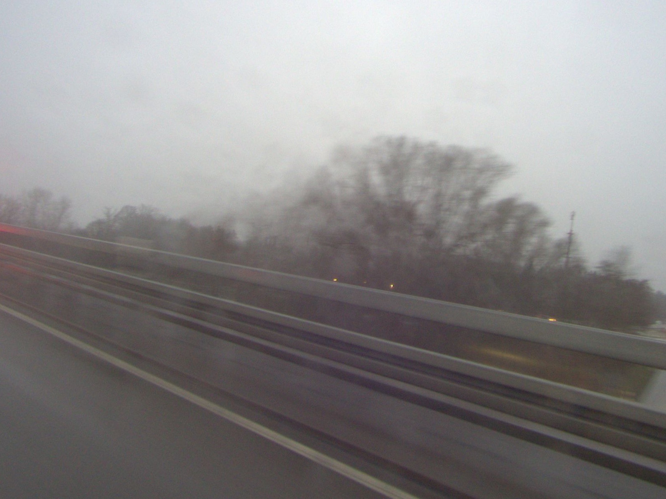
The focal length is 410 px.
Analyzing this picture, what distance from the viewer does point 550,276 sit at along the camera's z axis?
130 feet

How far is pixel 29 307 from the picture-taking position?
697 centimetres

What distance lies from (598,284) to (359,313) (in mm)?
44119

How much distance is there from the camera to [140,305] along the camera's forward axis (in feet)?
20.9

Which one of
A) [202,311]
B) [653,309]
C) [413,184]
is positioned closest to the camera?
[202,311]

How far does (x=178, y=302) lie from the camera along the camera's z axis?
554cm

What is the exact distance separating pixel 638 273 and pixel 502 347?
163ft

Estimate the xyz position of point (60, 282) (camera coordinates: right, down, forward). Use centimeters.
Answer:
(-526, 63, 828)

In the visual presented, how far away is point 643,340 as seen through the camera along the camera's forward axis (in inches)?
111

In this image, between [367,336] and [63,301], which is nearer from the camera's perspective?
[63,301]

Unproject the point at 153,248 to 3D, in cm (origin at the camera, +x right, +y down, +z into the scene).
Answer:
(-277, -1, 656)

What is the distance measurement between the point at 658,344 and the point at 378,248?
21557 millimetres

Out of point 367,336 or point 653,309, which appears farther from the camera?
point 653,309

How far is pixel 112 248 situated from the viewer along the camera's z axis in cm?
628

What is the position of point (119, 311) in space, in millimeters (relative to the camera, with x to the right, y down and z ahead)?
(-3143, 891, 6243)

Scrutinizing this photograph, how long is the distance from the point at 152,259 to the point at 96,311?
1726 mm

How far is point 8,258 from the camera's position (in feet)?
29.4

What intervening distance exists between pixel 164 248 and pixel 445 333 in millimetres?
4600

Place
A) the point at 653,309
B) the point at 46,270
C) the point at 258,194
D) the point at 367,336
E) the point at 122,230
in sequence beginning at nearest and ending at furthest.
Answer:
the point at 122,230, the point at 46,270, the point at 258,194, the point at 367,336, the point at 653,309

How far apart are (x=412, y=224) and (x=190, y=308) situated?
1535cm

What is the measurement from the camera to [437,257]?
65.3ft

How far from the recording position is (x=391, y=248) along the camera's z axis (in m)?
20.4

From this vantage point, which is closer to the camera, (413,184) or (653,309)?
(413,184)
